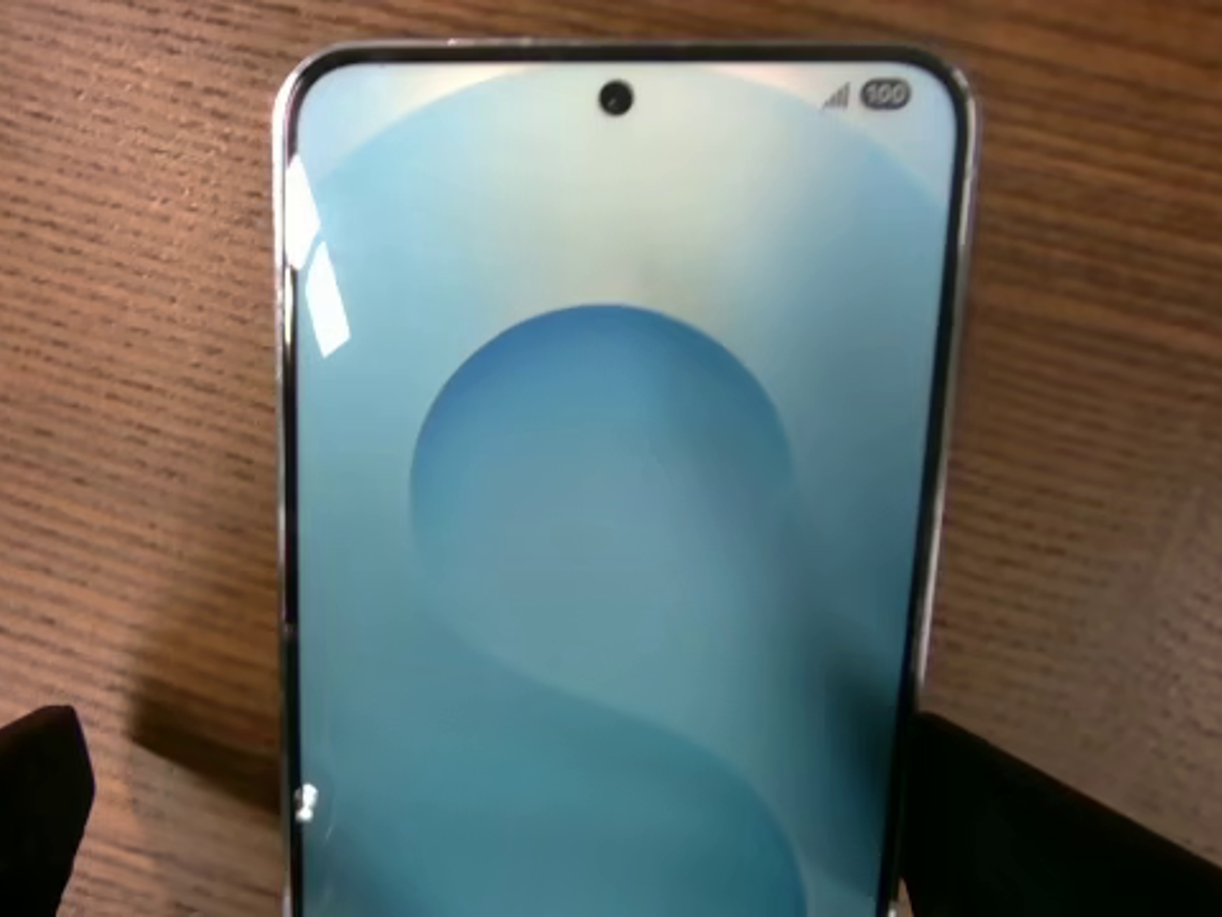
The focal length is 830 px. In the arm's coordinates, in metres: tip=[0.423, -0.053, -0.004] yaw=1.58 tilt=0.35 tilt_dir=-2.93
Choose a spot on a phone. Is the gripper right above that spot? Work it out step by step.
Phone: at (627, 238)
Where the gripper would land: (492, 754)
Gap right in the image: about 0.014 m
Gap up in the image: about 0.058 m
Image right, in the arm's axes = (cos(yaw), sin(yaw)) = (cos(1.58), sin(1.58)) = (-0.009, 1.000)
Image up, in the arm's axes = (-sin(yaw), cos(yaw)) = (-1.000, -0.009)
Move = gap right * image right + gap up * image up = 0.014 * (-0.009, 1.000) + 0.058 * (-1.000, -0.009) = (-0.058, 0.013) m
Goal = tip + move = (0.423, -0.053) + (-0.058, 0.013) = (0.365, -0.040) m
Length of the move = sqrt((-0.058)^2 + 0.013^2) = 0.059 m
Lined up (within 0.02 m)? 0.059 >= 0.02, so no
